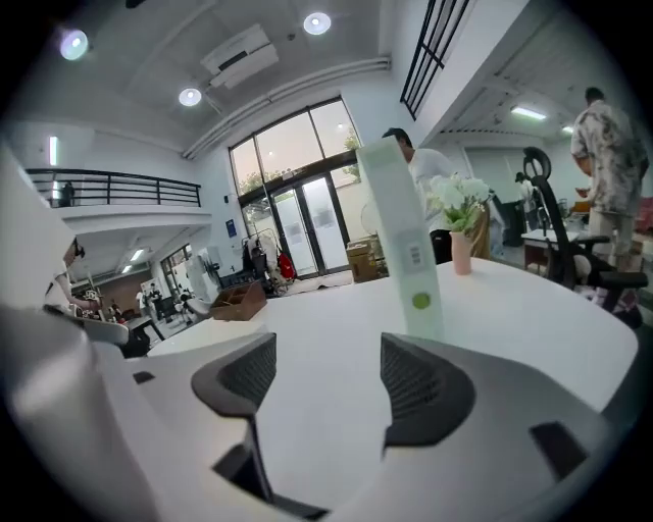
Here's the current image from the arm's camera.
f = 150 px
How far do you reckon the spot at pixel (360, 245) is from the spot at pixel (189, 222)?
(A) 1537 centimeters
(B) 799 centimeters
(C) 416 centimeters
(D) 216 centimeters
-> (C) 416 centimeters
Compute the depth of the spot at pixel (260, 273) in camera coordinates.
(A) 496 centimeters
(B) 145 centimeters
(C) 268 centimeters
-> (C) 268 centimeters
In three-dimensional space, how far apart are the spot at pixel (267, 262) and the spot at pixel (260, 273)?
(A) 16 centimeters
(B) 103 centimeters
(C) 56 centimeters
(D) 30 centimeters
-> (C) 56 centimeters
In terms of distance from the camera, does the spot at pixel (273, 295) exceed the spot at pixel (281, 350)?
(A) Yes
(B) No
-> (A) Yes
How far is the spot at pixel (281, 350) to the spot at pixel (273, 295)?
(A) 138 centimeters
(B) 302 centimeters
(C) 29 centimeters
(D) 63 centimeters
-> (B) 302 centimeters
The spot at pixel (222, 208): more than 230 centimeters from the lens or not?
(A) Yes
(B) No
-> (A) Yes
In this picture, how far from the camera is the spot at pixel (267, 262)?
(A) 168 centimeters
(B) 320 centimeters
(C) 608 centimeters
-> (B) 320 centimeters
